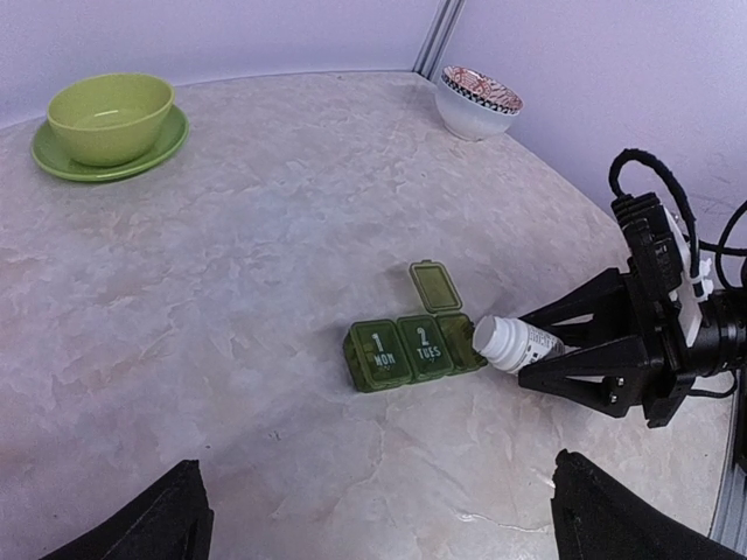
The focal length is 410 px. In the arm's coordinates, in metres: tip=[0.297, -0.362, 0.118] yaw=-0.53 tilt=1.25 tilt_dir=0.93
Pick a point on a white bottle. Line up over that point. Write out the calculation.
White bottle: at (511, 344)
Spot straight below the gripper: (309, 541)
Offset right in the picture ≈ 0.105 m
Offset up in the picture ≈ 0.107 m
Picture right, in the arm's axes = (cos(yaw), sin(yaw)) = (cos(-0.53), sin(-0.53)) = (0.863, -0.506)
Picture up, in the arm's axes = (-sin(yaw), cos(yaw)) = (0.506, 0.863)
Move = offset right * picture right + offset up * picture up = 0.105 * (0.863, -0.506) + 0.107 * (0.506, 0.863) = (0.145, 0.039) m
Goal = tip + move = (0.297, -0.362) + (0.145, 0.039) = (0.442, -0.323) m
Distance to move = sqrt(0.145^2 + 0.039^2) = 0.150 m
Already lined up (within 0.02 m)? 0.150 >= 0.02, so no
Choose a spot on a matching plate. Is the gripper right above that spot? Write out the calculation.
Matching plate: at (53, 160)
Spot straight below the gripper: (309, 541)
Offset right in the picture ≈ -0.253 m
Offset up in the picture ≈ 0.231 m
Picture right, in the arm's axes = (cos(yaw), sin(yaw)) = (cos(-0.53), sin(-0.53)) = (0.863, -0.506)
Picture up, in the arm's axes = (-sin(yaw), cos(yaw)) = (0.506, 0.863)
Move = offset right * picture right + offset up * picture up = -0.253 * (0.863, -0.506) + 0.231 * (0.506, 0.863) = (-0.101, 0.327) m
Goal = tip + move = (0.297, -0.362) + (-0.101, 0.327) = (0.196, -0.035) m
Distance to move = sqrt((-0.101)^2 + 0.327^2) = 0.342 m
Lined up (within 0.02 m)? 0.342 >= 0.02, so no
